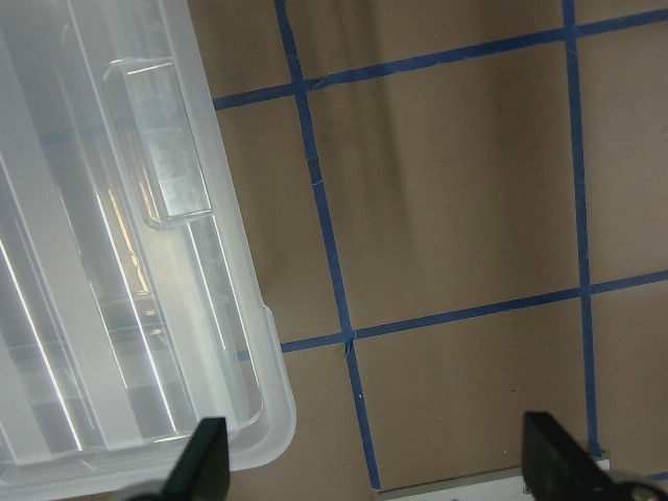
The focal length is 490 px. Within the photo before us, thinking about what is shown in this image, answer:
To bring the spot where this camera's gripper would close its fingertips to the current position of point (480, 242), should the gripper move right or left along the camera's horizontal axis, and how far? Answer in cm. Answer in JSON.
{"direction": "right", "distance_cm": 12.5}

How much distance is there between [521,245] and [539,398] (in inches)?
6.65

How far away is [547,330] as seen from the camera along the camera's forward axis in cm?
48.7

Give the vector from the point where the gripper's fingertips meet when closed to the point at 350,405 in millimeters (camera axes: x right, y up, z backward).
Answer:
(3, -103, -343)

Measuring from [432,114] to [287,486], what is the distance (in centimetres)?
41.3

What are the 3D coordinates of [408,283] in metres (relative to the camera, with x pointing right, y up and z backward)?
(0.070, -0.032, -0.470)

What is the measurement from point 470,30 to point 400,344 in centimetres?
29.5

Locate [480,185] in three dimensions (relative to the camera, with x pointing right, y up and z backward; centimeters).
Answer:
(13.3, 6.0, -44.6)

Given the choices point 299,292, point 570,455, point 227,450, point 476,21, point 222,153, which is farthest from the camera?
point 299,292

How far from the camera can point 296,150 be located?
0.433 metres

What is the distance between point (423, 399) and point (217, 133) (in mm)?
365

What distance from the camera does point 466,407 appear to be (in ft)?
1.667

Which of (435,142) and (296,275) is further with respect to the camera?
(296,275)

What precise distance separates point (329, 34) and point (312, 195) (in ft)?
0.449

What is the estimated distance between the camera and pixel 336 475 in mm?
525

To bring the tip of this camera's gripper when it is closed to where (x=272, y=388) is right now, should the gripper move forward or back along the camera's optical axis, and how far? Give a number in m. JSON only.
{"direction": "forward", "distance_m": 0.158}

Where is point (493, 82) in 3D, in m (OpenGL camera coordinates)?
(0.137, 0.146, -0.423)

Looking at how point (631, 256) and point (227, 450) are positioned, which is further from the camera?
point (631, 256)

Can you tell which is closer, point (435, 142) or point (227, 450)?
point (227, 450)

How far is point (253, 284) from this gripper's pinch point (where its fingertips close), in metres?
0.141

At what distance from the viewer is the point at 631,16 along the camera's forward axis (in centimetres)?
41.2

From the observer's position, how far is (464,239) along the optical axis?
460 mm

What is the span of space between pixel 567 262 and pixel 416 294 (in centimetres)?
14.8

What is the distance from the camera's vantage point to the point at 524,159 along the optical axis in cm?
44.1

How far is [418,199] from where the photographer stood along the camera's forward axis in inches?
17.64

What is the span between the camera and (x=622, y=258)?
46.9cm

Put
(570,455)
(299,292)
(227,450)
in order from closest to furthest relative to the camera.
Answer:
(570,455)
(227,450)
(299,292)
